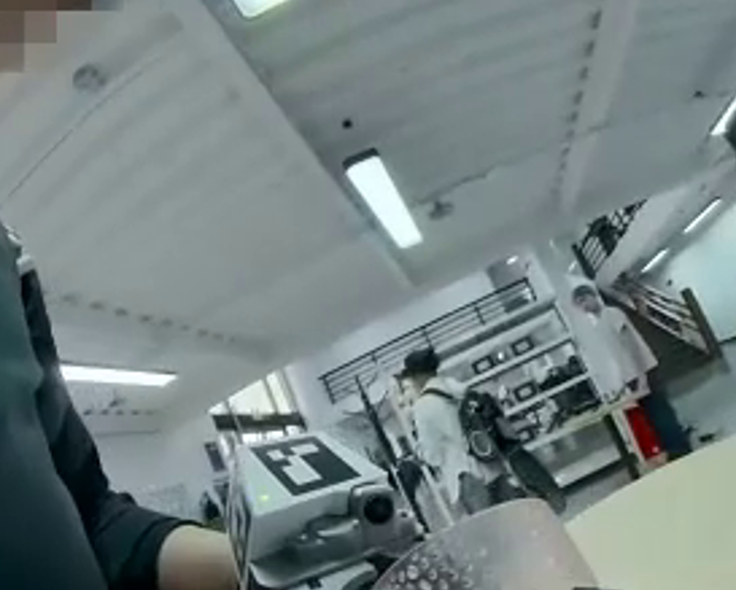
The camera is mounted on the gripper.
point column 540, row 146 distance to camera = 346 centimeters
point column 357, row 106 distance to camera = 265 centimeters
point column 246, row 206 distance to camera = 293 centimeters
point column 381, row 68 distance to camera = 247 centimeters
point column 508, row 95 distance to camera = 291 centimeters
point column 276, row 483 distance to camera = 21 centimeters
